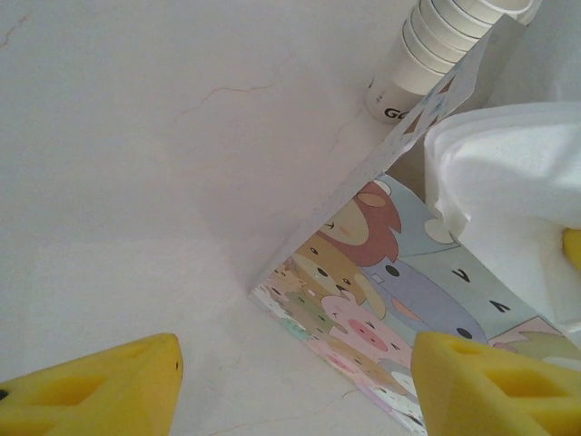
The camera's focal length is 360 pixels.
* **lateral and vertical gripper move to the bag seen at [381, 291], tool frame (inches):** right 1.5, down 0.9
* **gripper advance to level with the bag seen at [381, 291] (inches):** 2.2
